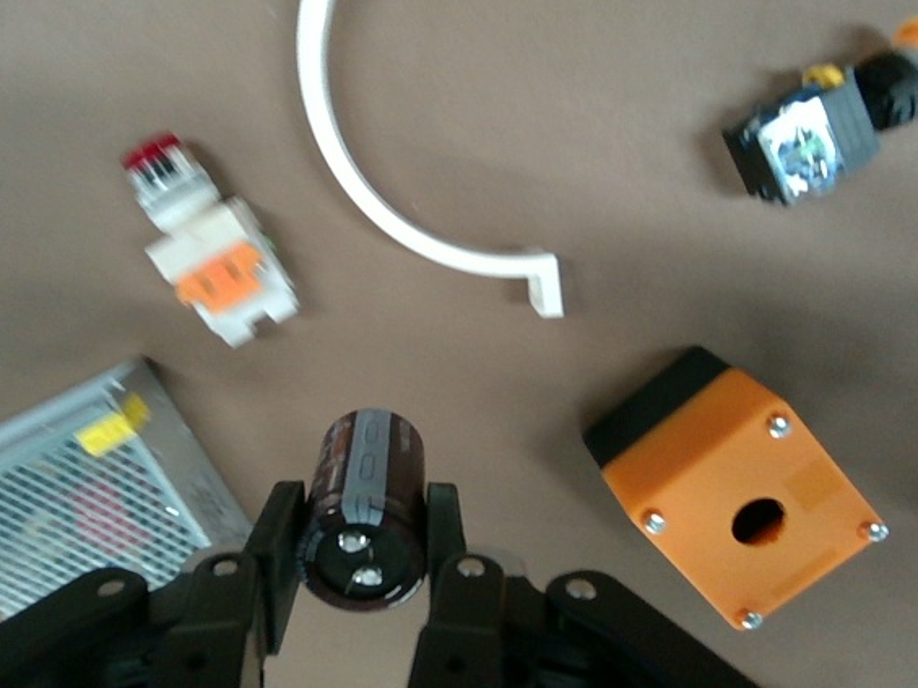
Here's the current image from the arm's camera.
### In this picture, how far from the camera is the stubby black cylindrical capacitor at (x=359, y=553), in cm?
Roughly 13.6 cm.

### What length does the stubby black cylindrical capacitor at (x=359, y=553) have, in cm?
5.0 cm.

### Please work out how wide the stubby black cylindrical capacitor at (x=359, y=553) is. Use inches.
I'd estimate 1.0 in.

